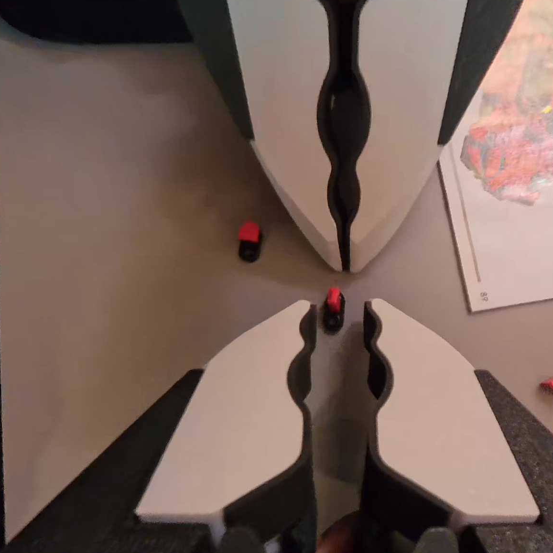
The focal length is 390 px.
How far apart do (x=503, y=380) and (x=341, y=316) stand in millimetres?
67

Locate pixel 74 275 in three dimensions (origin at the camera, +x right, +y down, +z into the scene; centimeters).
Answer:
(-8.3, 0.3, 18.7)

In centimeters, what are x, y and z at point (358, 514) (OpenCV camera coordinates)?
(3.1, 8.9, 12.9)

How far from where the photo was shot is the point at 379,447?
0.224ft

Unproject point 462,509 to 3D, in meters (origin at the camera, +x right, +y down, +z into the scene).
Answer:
(0.031, 0.039, 0.054)

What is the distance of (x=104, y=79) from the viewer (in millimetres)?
212

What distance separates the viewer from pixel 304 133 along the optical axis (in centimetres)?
12.4

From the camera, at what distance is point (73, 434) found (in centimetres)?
16.6

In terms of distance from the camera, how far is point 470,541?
52mm

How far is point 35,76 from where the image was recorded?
0.222m

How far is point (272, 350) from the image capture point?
0.330ft

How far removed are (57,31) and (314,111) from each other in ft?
0.516

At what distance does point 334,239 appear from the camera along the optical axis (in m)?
0.139

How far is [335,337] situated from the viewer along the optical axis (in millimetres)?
150
